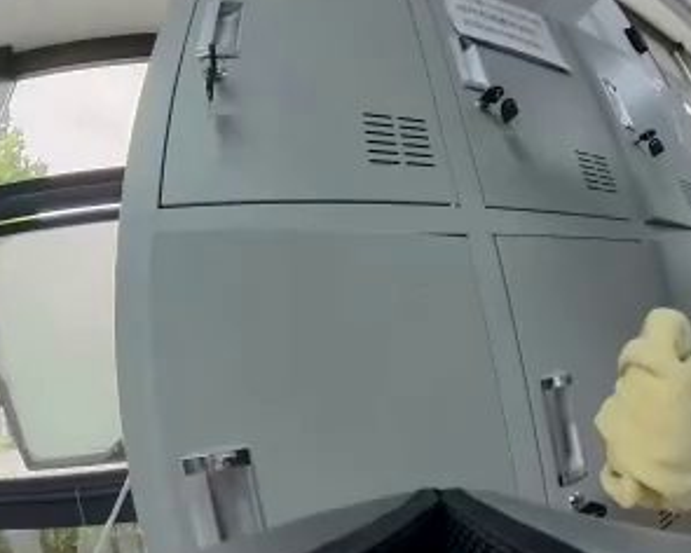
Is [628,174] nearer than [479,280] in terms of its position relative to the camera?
No

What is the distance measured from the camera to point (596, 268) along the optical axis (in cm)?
34.5

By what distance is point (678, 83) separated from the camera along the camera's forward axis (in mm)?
2682

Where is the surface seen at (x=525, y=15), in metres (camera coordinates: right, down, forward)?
(0.287, -0.473, 0.500)

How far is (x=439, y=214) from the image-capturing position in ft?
1.06

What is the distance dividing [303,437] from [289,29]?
15.98 inches

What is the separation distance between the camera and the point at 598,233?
14.36 inches

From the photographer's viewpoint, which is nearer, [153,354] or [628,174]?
[153,354]

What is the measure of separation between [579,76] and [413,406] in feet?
1.97

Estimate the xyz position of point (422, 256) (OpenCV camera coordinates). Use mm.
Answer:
(66, -18, 302)

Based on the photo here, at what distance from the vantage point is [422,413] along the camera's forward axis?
0.26m

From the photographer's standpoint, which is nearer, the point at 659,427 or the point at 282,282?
the point at 659,427

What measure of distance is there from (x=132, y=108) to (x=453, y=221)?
4.563ft

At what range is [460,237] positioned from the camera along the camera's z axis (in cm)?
31.8

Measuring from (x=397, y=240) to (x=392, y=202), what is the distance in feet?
0.12

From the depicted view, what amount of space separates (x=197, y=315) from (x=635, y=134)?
67.0 cm

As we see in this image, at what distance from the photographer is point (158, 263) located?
0.26 metres

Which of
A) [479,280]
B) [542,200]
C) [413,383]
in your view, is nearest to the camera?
[413,383]

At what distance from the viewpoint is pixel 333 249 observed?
11.32 inches

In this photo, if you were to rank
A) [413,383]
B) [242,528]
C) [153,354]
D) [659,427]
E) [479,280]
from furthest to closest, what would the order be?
[479,280]
[413,383]
[153,354]
[242,528]
[659,427]

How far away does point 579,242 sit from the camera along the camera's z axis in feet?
1.16

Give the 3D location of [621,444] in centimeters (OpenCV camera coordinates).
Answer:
(12.8, 7.9, 12.2)

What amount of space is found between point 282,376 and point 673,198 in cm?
65.3
